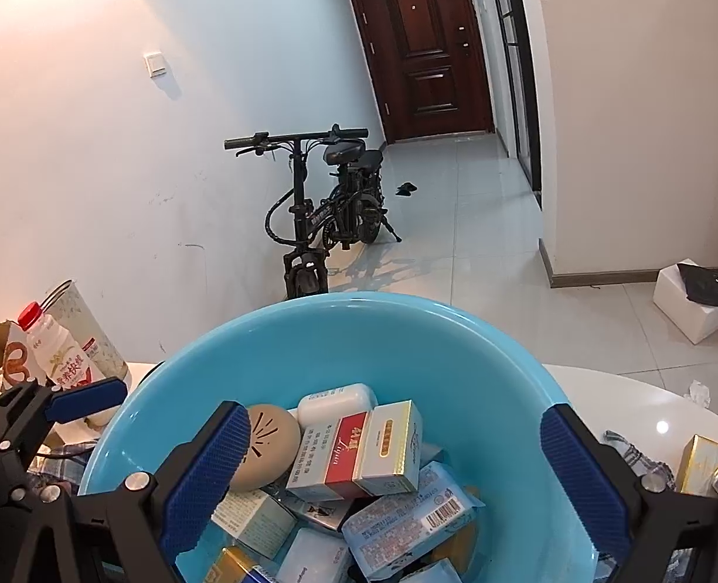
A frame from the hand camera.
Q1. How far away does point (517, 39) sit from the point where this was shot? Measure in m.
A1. 1.541 meters

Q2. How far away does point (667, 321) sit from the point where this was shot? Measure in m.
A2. 1.022 meters

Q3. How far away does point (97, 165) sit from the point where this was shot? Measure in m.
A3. 0.782 meters

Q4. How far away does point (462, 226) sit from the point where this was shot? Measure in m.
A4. 1.995 meters

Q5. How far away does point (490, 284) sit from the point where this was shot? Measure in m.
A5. 1.529 meters

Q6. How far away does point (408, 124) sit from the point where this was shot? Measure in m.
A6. 3.578 meters

